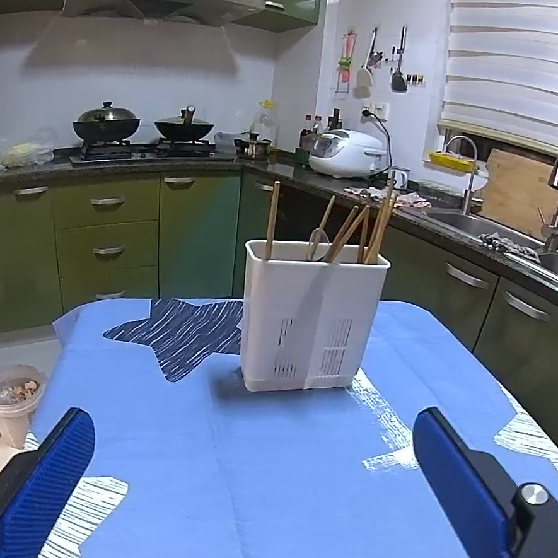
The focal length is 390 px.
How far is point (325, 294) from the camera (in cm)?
38.1
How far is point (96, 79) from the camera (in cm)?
168.5
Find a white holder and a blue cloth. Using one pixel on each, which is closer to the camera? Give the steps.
White holder: at (315, 324), depth ≈ 39.8 cm
Blue cloth: at (257, 554), depth ≈ 25.2 cm
Compare the depths: 25.2 < 39.8
Closer: blue cloth
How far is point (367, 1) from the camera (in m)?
1.509
